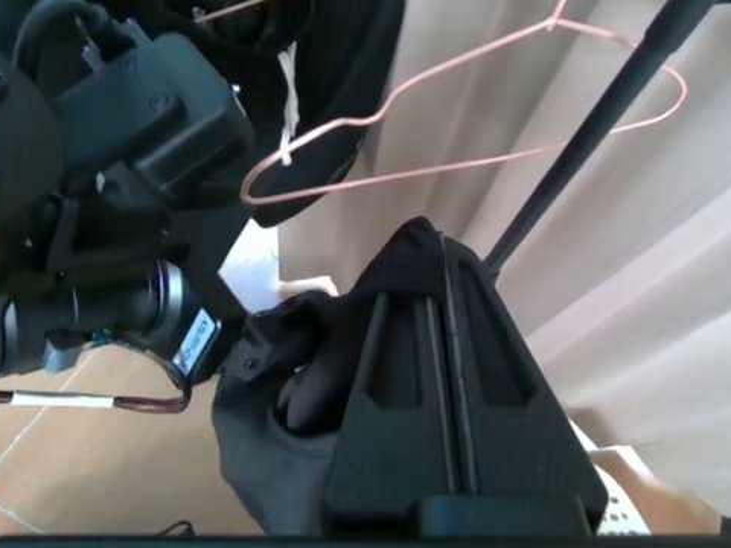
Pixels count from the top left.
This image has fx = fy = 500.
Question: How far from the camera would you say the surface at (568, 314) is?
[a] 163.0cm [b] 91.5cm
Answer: [b]

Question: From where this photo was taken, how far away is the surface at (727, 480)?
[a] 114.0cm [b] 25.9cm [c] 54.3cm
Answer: [a]

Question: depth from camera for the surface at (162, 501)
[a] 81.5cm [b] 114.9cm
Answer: [b]

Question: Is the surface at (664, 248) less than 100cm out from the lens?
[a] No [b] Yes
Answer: [b]

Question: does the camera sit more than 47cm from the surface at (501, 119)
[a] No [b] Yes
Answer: [b]

